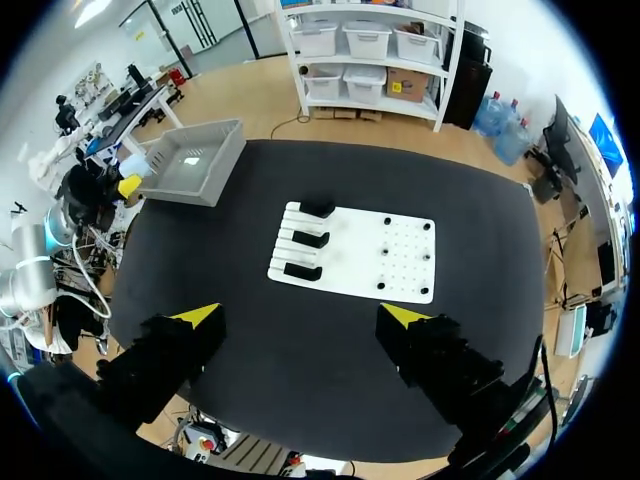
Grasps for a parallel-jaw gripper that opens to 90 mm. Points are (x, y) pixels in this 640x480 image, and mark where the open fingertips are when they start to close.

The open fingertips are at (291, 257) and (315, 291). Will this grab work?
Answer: Yes

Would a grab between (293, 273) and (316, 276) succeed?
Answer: No

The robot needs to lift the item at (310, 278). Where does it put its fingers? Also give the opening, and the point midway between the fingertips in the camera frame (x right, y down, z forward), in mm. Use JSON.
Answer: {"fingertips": [[302, 286], [307, 262]], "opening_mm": 42, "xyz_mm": [-4, 70, 357]}

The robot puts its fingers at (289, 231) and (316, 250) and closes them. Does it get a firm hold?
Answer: No

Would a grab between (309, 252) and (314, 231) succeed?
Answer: Yes

